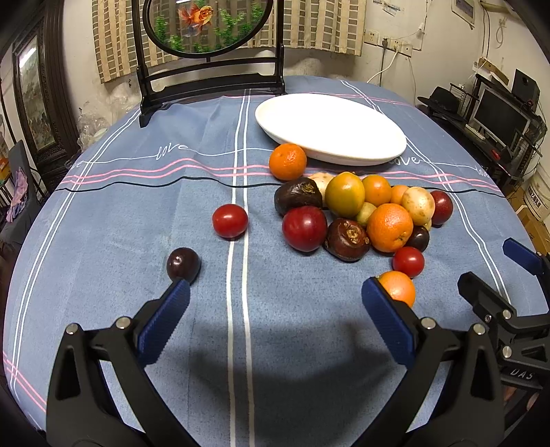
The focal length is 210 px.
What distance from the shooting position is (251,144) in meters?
0.296

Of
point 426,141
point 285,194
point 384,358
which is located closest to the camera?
point 384,358

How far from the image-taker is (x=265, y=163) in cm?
26.7

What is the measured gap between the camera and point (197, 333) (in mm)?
135

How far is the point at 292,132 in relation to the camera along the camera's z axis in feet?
1.046

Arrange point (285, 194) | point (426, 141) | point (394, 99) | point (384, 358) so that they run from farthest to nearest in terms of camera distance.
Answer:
point (394, 99)
point (426, 141)
point (285, 194)
point (384, 358)

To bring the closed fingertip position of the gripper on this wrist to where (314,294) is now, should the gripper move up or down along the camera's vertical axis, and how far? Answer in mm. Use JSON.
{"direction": "down", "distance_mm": 26}

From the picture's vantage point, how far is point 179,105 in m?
0.433

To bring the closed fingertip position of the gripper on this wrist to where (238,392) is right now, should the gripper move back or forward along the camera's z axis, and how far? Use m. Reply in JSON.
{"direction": "back", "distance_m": 0.023}

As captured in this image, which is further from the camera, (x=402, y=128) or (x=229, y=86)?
(x=229, y=86)

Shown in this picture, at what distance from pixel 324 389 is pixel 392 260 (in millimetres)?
124

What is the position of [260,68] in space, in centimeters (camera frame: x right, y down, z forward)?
(-7.4, -79.9, 92.7)

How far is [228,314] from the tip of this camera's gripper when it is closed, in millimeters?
55

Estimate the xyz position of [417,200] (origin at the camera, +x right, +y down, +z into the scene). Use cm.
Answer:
(13.5, -1.7, 16.6)

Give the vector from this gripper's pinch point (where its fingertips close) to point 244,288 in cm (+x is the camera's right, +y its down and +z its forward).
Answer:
(-2.4, 2.2, 3.1)

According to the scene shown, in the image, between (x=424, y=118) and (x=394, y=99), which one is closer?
(x=424, y=118)

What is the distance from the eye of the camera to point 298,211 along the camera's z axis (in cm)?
17.5

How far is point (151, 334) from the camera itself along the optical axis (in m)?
0.063

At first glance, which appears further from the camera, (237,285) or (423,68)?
(423,68)

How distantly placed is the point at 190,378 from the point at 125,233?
0.541ft

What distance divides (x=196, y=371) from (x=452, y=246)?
287 mm

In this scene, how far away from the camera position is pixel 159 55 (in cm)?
73.5

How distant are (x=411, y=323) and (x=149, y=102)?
1.998ft

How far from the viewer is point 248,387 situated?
4.36 inches

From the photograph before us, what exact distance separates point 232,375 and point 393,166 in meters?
0.317

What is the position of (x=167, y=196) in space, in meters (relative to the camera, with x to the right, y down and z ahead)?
(-0.129, -0.026, 0.231)

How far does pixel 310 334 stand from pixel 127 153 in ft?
1.289
